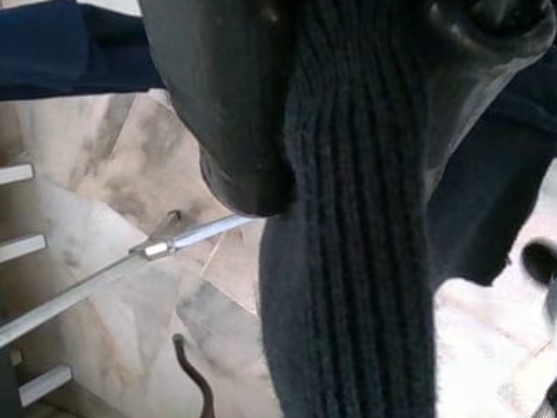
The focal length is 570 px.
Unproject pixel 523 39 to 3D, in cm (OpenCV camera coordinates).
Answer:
(2.8, -1.9, 6.4)

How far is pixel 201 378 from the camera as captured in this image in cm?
112.9

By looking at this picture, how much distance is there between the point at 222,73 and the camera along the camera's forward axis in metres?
0.06

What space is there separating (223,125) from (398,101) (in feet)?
0.07

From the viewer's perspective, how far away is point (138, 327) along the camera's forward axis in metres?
1.37

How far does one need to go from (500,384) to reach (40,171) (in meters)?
1.17

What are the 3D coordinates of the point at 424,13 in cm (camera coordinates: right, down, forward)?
(1.5, -2.0, 6.0)

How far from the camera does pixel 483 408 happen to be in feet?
3.17

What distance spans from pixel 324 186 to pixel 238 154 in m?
0.02

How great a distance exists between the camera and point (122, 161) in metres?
1.27

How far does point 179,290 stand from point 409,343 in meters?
1.23

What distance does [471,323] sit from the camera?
3.067 ft

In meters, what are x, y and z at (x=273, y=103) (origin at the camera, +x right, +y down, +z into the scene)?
(0.000, -0.012, 0.063)

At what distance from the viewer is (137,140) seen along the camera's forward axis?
48.58 inches

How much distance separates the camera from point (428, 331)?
0.190 feet

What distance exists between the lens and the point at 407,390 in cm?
5.7

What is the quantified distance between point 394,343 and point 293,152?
0.02 metres
